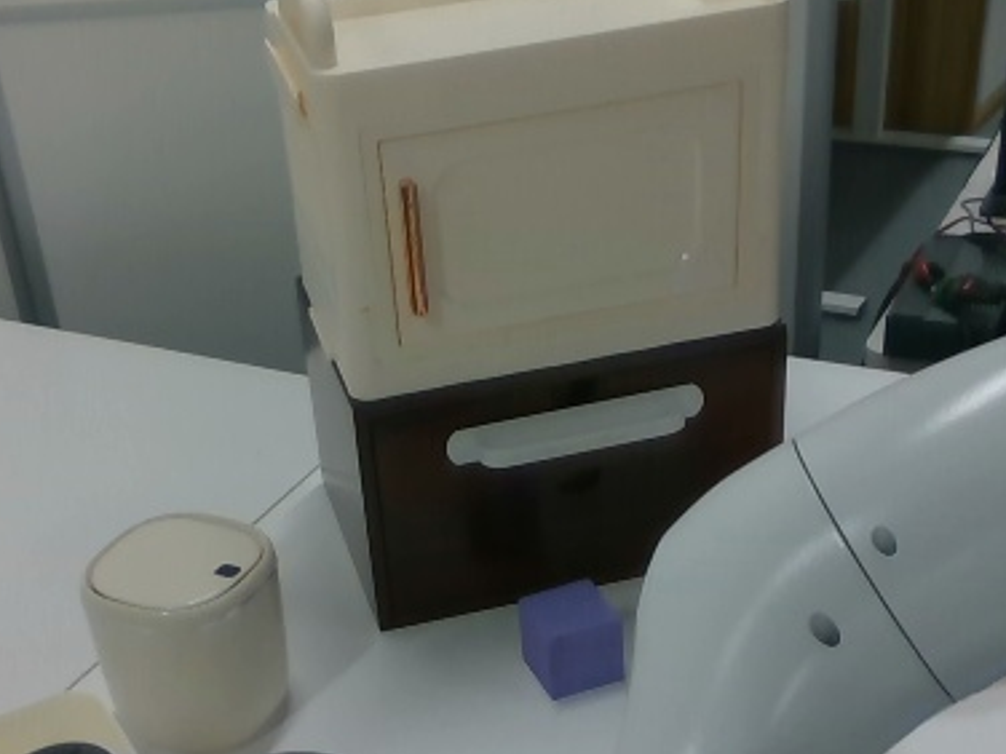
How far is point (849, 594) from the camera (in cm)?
53.2
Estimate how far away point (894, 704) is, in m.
0.55
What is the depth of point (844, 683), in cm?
53.6
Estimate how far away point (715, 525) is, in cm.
56.5
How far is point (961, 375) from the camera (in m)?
0.54
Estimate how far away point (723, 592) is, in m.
0.55
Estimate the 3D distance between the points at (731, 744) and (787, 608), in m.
0.05
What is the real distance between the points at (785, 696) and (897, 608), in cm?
4.6
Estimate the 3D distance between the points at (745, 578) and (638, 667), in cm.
5.0
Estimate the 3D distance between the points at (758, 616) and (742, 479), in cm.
5.7
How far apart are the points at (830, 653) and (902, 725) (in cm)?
4.6
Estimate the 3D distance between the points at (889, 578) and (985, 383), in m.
0.07
